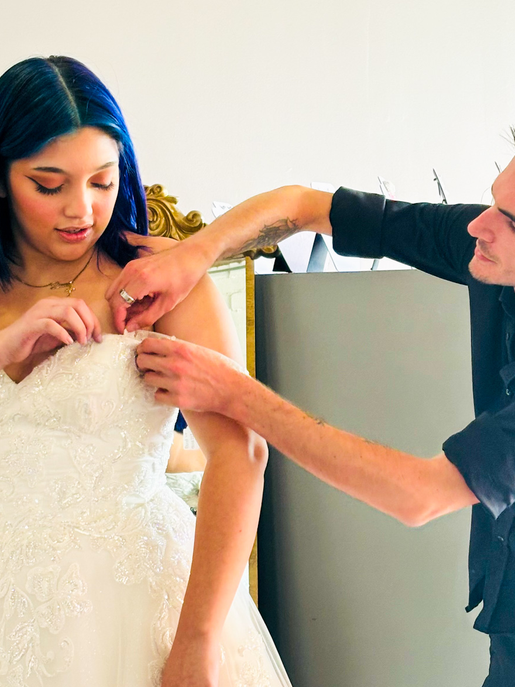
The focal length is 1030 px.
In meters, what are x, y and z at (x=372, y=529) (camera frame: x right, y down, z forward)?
(0.23, 0.37, 2.03)

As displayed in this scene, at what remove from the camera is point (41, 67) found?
52.8 inches

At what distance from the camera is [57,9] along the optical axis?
2392 mm

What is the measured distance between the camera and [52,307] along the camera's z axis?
4.18 ft

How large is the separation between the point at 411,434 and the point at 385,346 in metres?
0.18

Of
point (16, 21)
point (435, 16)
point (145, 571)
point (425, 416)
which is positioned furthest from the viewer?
point (435, 16)

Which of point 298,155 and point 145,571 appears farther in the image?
point 298,155

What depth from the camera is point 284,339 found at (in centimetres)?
222

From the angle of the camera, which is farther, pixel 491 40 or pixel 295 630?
pixel 491 40

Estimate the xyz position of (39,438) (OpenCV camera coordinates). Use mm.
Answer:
(-280, 122, 1321)

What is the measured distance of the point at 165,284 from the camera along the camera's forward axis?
4.51 ft

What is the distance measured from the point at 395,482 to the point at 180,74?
1492 mm

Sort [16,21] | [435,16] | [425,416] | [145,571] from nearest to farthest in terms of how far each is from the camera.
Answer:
1. [145,571]
2. [425,416]
3. [16,21]
4. [435,16]

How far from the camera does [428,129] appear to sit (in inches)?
110

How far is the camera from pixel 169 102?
8.22 feet

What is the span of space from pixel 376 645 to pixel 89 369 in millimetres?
1005

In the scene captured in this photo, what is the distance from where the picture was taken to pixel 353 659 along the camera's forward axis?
2.08 metres

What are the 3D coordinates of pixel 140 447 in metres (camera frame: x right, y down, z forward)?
(-0.15, 0.14, 1.35)

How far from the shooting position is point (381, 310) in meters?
2.01

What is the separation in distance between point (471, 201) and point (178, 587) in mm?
1866

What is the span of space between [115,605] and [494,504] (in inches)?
19.2

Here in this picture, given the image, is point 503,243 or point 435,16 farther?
point 435,16

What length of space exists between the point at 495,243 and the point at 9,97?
0.66m
